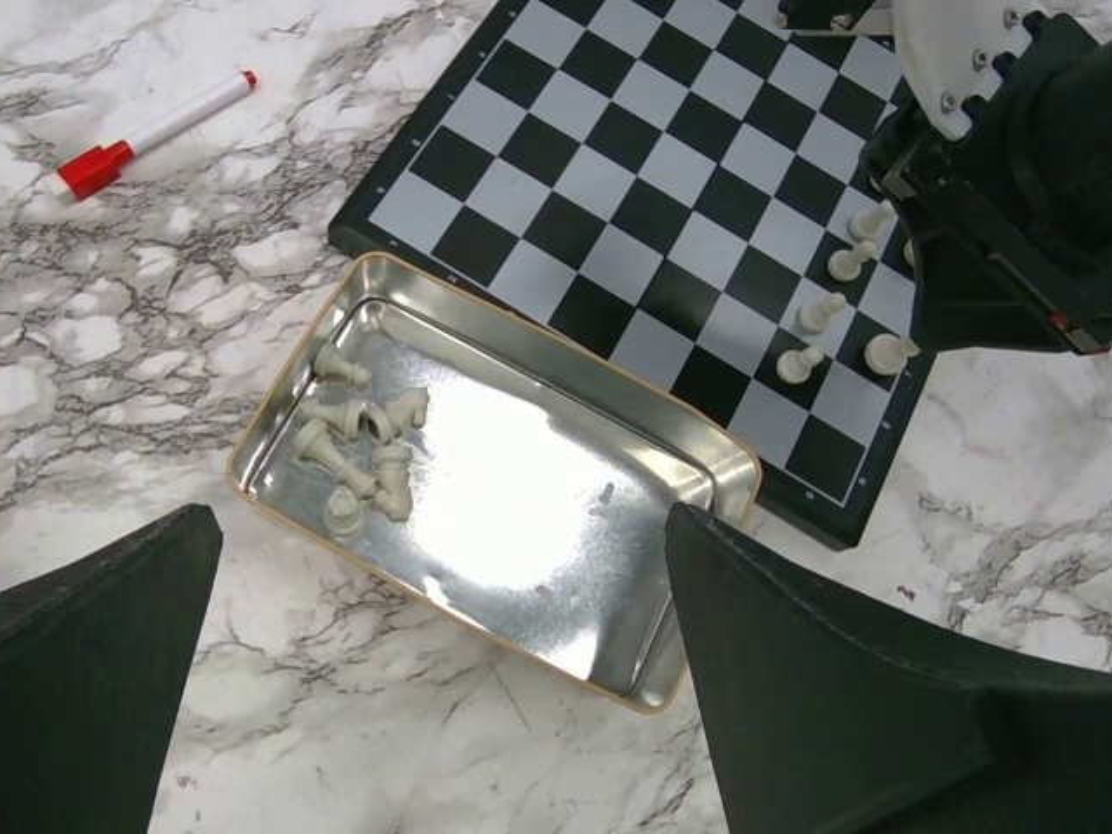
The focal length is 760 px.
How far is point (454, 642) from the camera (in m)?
0.322
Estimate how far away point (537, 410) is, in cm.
35.0
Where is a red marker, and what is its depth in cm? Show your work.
Pixel: (92, 169)
Opposite edges: (54, 193), (256, 77)
Size in the image = sqrt((256 - 54)^2 + (193 - 77)^2) = 233 px
Physical size: about 11.1 cm
Depth = focal length * physical size / size in the image = 760 * 11.1 / 233 = 36.2 cm
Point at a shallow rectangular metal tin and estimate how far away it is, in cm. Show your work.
Pixel: (563, 452)
Opposite edges: (436, 606), (574, 345)
Size in the image = sqrt((574 - 436)^2 + (606 - 345)^2) = 295 px
Physical size: about 12.6 cm
Depth = focal length * physical size / size in the image = 760 * 12.6 / 295 = 32.5 cm
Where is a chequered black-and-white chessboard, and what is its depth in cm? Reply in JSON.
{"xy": [614, 178], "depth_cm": 37.1}
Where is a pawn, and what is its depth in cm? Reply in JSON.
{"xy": [798, 360], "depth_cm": 35.1}
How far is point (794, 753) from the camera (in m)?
0.092
